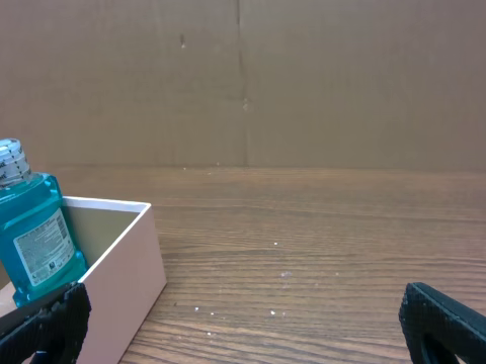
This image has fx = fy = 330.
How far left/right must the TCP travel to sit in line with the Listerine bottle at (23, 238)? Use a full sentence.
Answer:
The horizontal offset in the image from the tool tip to the Listerine bottle at (23, 238) is 196 millimeters to the left.
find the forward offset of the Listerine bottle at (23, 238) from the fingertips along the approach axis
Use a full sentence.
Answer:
Looking down the gripper's axis, the fingertips are behind the Listerine bottle at (23, 238) by 172 millimeters.
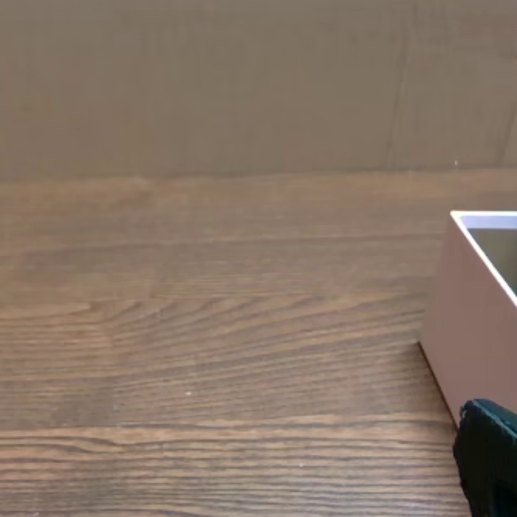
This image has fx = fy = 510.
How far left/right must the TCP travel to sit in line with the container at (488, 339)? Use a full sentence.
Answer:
The horizontal offset in the image from the tool tip to the container is 139 millimeters to the right.
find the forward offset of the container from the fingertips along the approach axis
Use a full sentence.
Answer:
Looking down the gripper's axis, the fingertips are behind the container by 135 millimeters.
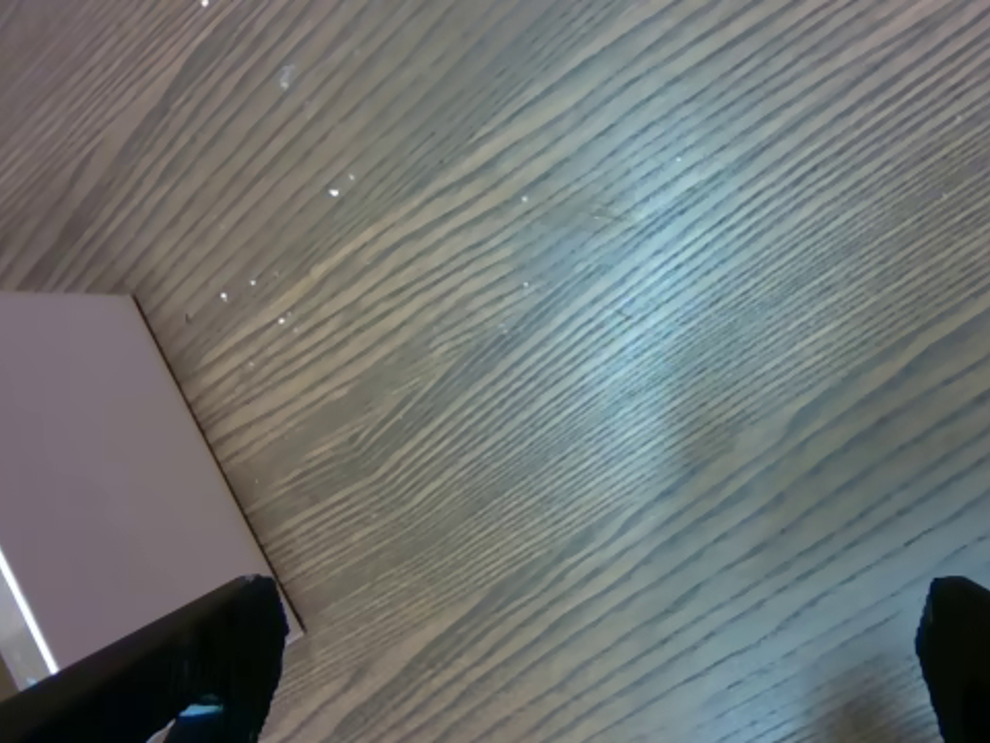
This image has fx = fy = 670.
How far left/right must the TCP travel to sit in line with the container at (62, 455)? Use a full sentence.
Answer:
The horizontal offset in the image from the tool tip to the container at (62, 455) is 204 millimeters to the left.
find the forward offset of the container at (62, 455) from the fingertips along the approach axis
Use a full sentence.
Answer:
Looking down the gripper's axis, the fingertips are behind the container at (62, 455) by 144 millimeters.
